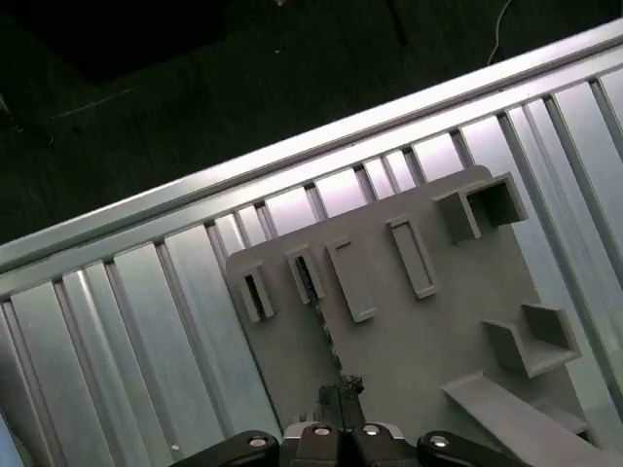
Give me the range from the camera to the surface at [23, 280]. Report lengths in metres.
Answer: 0.277 m
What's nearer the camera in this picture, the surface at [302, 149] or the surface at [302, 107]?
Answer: the surface at [302, 149]
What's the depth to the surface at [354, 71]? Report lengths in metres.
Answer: 1.113 m
